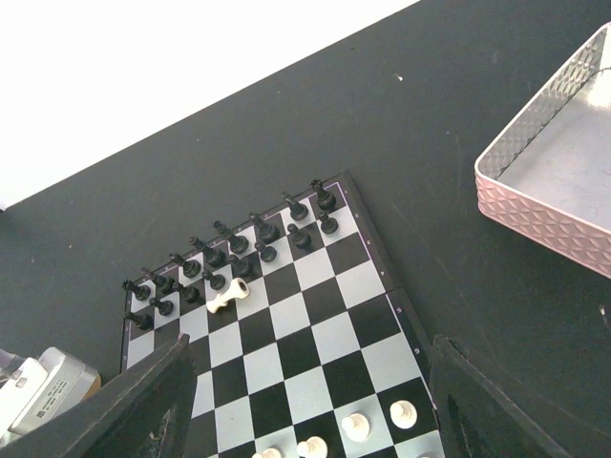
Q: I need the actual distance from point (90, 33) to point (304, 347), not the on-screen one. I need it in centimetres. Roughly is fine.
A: 54 centimetres
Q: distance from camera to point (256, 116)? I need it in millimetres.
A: 520 millimetres
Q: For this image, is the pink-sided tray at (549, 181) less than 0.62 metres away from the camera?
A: yes
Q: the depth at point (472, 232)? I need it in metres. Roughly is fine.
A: 0.29 metres
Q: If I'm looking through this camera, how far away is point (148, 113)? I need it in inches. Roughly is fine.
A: 25 inches
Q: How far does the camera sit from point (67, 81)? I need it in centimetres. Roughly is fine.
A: 59 centimetres
